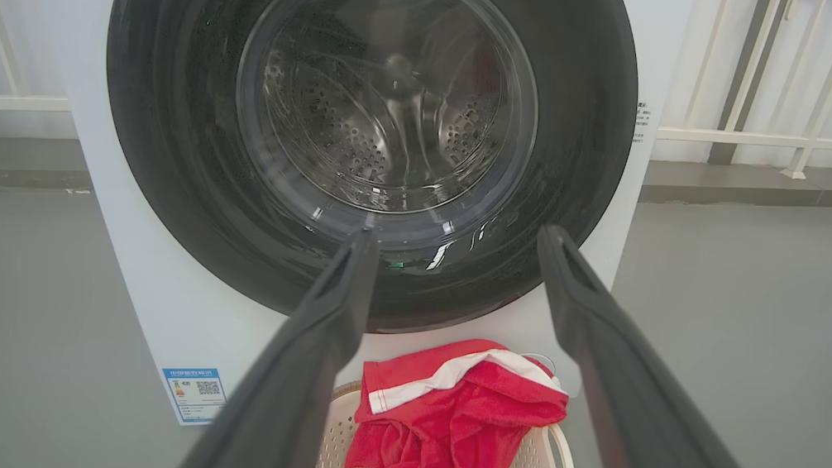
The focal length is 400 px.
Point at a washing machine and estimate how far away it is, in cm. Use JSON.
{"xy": [366, 52], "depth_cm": 41.5}
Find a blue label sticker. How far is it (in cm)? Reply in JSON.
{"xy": [193, 383], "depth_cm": 52.2}
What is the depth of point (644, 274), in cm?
106.0
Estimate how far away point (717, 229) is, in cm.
133.3
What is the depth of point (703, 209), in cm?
146.1
